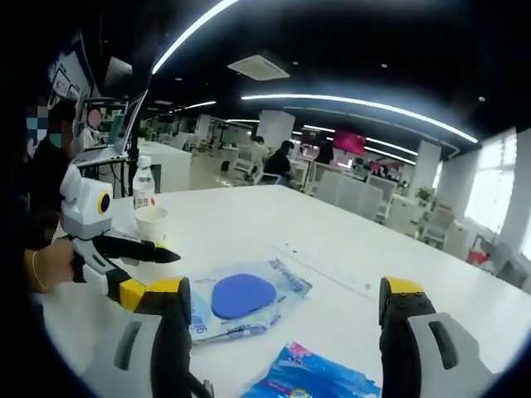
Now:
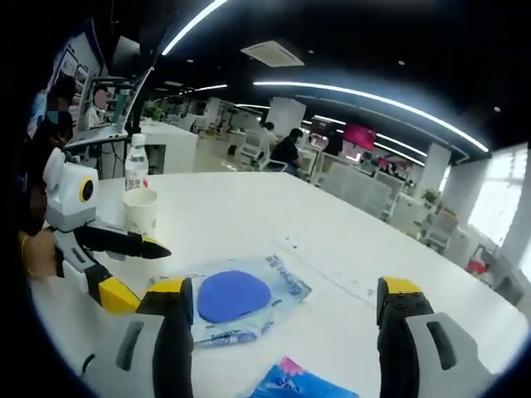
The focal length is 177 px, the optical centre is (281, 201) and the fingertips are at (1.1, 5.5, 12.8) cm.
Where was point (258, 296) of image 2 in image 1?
[265, 295]
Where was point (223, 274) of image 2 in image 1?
[233, 277]
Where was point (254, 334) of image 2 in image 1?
[264, 327]
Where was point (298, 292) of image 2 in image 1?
[300, 289]
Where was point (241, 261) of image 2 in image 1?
[247, 265]
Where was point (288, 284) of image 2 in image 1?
[290, 282]
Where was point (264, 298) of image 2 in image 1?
[270, 296]
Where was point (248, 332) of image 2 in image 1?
[258, 325]
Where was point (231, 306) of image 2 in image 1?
[241, 304]
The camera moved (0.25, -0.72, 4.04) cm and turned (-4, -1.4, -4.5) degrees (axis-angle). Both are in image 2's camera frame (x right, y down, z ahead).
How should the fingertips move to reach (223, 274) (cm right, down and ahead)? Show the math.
In image 1: (233, 277)
Lens distortion: small
Corrected for the turn = (233, 277) rotated by (4, 1.4, 4.5) degrees = (234, 259)
Shift in y = 259 - 274 = -15 px
Pixels from centre = 259 - 201 = 58 px
Depth = (focal length * move down - pixels from centre * move ahead) / shift = (177 * (-0.72) - 58 * 4.04) / (-15) = (-127.44 - 234.32) / (-15) = -361.76 / (-15) = 24.1 cm
Right of the camera: about -8.8 cm
Down from the camera: about 11.0 cm
From the fingertips = (right, down, depth) - fingertips = (-8.8, 11.0, 24.1) - (1.1, 5.5, 12.8) = (-9.9, 5.5, 11.3) cm
Is that point where the fingertips would close? no
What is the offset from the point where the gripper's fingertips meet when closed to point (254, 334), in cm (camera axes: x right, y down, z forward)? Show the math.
In image 1: (264, 327)
Lens distortion: too large to triangulate
Depth: about 17.2 cm
Right of the camera: about -3.5 cm
Down from the camera: about 16.6 cm
From the fingertips = (right, down, depth) - fingertips = (-3.5, 16.6, 17.2) - (1.1, 5.5, 12.8) = (-4.6, 11.1, 4.4) cm
Is that point where the fingertips would close? no
